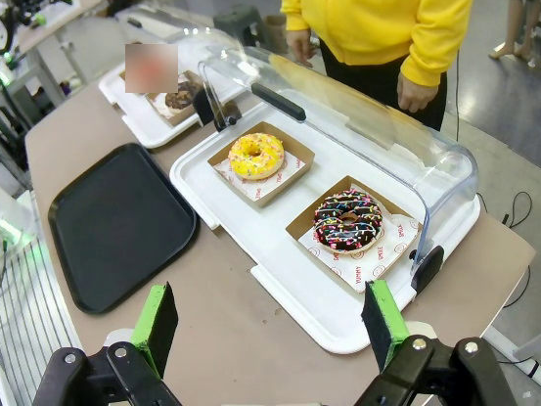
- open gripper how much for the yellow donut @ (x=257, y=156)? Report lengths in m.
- It's about 0.087 m across.
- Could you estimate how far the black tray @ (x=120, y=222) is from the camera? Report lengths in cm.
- The camera is 59.6 cm from the black tray @ (x=120, y=222).
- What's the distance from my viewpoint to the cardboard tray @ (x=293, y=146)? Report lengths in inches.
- I'd estimate 23.5 in.
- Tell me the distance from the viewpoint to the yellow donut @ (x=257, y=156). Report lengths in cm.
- It's 57.9 cm away.
